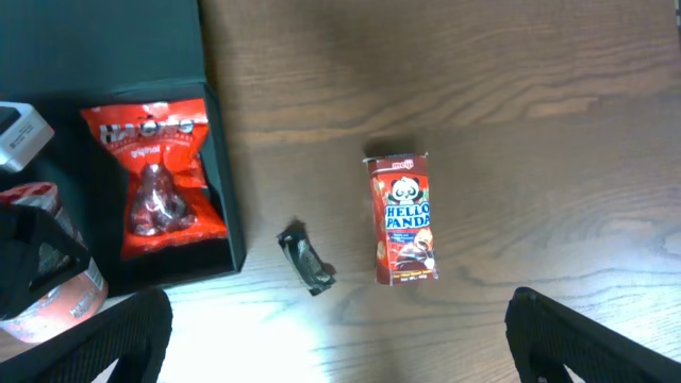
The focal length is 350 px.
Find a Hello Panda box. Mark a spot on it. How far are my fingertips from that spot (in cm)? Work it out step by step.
Where the fingertips would meet: pixel (336, 316), depth: about 9.5 cm
Hello Panda box: pixel (398, 171), depth: about 37.8 cm
Forward = object depth - fingertip depth = 37.8 - 9.5 = 28.3 cm
Right of the fingertips: about 6.7 cm
Down from the fingertips: about -5.4 cm
Distance = sqrt(forward^2 + right^2 + down^2) = sqrt(28.3^2 + 6.7^2 + (-5.4)^2) = 29.6 cm
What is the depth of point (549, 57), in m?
0.470
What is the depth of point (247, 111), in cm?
39.8
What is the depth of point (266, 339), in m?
0.402
